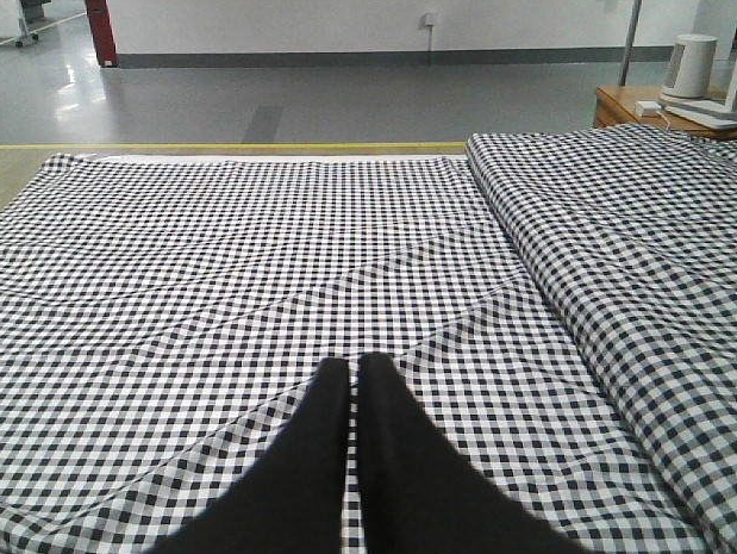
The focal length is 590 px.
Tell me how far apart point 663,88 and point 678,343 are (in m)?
1.469

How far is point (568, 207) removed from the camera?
3.363ft

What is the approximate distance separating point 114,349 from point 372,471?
817mm

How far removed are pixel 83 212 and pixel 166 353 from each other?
0.549m

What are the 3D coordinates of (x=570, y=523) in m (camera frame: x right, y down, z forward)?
(0.197, 0.240, 0.594)

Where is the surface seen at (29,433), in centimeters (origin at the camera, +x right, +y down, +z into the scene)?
(-39.6, 18.2, 69.2)

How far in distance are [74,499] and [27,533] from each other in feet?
0.201

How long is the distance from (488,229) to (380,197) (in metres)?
0.261

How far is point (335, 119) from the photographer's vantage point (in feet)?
11.241

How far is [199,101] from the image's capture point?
378.6 centimetres

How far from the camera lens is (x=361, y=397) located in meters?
0.103

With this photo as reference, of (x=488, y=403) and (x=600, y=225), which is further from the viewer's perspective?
(x=600, y=225)

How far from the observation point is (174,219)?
1.174 meters

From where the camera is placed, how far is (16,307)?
91.3 centimetres

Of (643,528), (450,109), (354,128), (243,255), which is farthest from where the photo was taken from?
(450,109)

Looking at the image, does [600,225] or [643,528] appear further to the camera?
[600,225]

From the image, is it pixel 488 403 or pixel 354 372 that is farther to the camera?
pixel 488 403

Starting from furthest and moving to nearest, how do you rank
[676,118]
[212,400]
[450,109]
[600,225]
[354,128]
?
1. [450,109]
2. [354,128]
3. [676,118]
4. [600,225]
5. [212,400]

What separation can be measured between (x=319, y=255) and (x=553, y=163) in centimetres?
53.8

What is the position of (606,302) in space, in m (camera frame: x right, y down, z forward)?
(0.312, 0.032, 0.785)

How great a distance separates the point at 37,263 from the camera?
3.367 feet

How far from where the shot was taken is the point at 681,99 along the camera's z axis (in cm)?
181.0

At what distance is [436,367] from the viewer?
794mm
